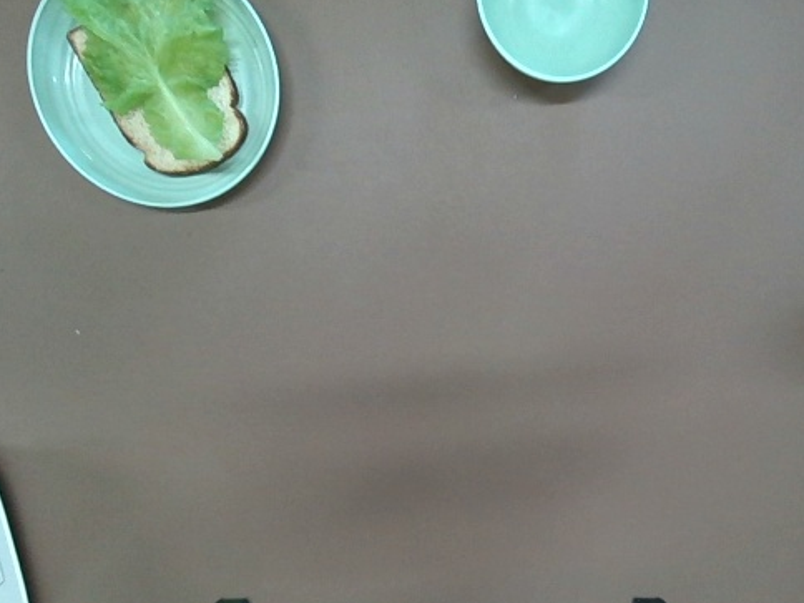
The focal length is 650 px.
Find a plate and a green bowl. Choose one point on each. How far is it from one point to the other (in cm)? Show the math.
Plate: at (82, 128), depth ≈ 53.6 cm
Green bowl: at (562, 22), depth ≈ 53.6 cm
Offset across the image ≈ 41.3 cm
Depth offset = 53.6 − 53.6 = 0.0 cm
Distance = √(offset across the image² + depth offset²) = √(41.3² + 0.0²) = 41.3 cm
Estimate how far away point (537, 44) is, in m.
0.536
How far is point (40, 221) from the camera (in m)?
0.562
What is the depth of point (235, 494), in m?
0.624
